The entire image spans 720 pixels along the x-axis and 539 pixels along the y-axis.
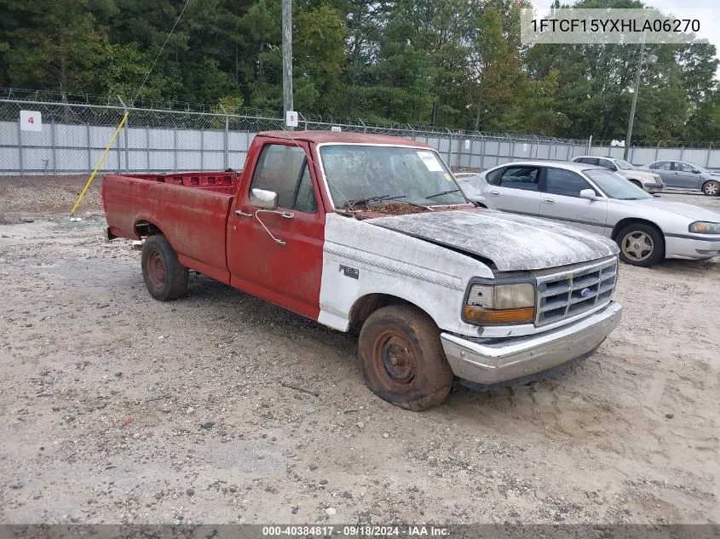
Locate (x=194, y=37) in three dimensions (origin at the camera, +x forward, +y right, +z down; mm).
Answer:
(34188, -9759, -13683)

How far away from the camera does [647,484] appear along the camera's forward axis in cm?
340

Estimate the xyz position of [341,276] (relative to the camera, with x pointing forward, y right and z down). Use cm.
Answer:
(427, -14, 5)

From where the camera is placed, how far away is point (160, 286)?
21.2 feet

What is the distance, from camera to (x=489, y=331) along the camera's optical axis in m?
3.57

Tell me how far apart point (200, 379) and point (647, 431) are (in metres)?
3.30

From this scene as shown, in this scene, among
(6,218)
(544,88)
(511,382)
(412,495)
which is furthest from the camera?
(544,88)

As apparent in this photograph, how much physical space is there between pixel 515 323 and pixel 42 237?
934 cm

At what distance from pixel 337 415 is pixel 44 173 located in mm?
17615

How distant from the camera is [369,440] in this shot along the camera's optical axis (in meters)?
3.75

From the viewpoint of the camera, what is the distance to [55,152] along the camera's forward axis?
60.0ft

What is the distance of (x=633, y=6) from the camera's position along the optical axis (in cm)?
6388

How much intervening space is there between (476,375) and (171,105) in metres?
29.6

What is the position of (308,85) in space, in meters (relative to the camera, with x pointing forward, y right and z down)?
(34.09, -3.06, -10.84)

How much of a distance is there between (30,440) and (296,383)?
71.8 inches

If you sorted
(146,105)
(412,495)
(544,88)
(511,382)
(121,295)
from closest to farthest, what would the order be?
(412,495) < (511,382) < (121,295) < (146,105) < (544,88)

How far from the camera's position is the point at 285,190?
15.9 ft

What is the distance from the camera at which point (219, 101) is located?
33.7 m

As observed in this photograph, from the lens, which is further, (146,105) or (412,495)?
(146,105)

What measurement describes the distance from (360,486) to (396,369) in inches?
41.1

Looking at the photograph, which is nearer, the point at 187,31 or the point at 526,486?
the point at 526,486

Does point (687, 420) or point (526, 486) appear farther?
point (687, 420)

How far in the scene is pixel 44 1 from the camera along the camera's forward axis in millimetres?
24891
